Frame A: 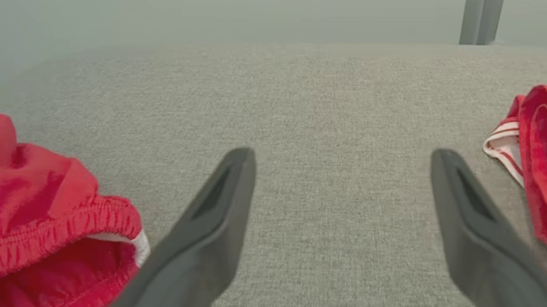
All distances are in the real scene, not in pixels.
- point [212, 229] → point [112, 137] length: 28.4 centimetres
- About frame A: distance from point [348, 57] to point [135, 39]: 54.4 centimetres
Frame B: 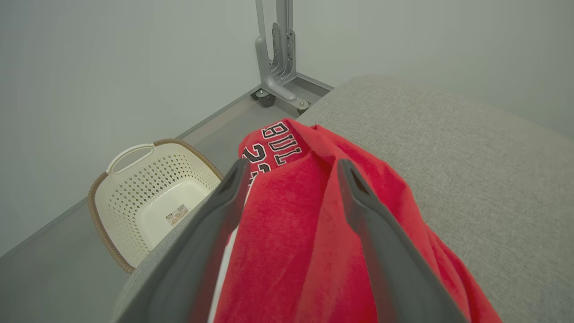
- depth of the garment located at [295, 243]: 13.0 centimetres
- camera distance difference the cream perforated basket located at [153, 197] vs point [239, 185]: 51.2 centimetres
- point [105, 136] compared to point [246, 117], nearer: point [105, 136]
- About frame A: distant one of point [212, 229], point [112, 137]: point [112, 137]
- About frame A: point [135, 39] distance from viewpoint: 85.1 centimetres
